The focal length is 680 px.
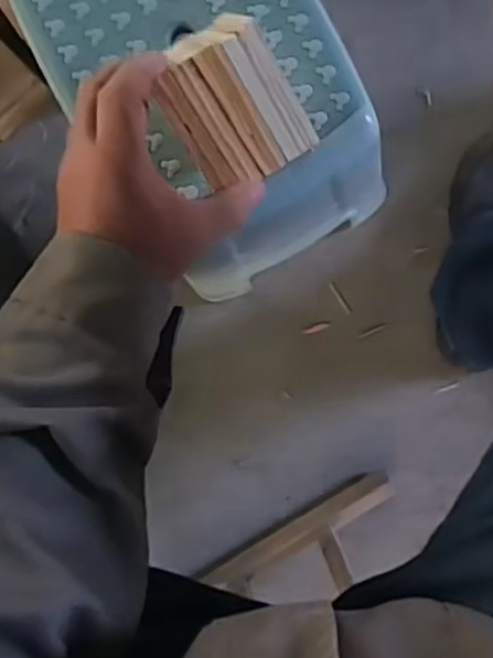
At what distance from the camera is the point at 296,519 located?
83.0cm

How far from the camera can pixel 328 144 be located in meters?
0.534

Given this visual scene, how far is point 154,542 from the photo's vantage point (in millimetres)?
830

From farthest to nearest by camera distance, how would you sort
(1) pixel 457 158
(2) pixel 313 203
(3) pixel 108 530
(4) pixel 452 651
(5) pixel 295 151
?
(1) pixel 457 158 > (2) pixel 313 203 > (5) pixel 295 151 > (3) pixel 108 530 > (4) pixel 452 651

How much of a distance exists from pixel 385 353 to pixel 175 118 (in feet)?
1.549

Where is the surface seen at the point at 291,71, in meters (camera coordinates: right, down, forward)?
(0.036, -0.207, 0.527)

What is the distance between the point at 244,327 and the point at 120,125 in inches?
18.18

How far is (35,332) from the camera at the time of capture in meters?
0.392

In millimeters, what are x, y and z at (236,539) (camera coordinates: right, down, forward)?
(-8, 243, 835)

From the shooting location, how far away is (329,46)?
20.53 inches

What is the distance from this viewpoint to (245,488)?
836 mm

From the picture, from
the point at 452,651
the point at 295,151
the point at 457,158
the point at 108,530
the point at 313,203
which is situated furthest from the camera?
the point at 457,158

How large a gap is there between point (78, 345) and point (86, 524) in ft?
0.303

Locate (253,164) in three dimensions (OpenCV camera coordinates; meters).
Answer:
(0.005, -0.110, 0.446)

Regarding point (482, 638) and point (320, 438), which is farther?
point (320, 438)

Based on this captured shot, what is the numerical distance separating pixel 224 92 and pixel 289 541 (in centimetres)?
56.2

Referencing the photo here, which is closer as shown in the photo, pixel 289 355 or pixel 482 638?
pixel 482 638

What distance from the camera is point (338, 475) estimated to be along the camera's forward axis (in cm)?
82.7

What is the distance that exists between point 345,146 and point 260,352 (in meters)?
0.347

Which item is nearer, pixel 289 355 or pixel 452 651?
pixel 452 651

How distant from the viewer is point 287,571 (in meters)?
0.801

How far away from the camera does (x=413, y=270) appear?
2.660 ft

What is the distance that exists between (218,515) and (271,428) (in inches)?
4.63
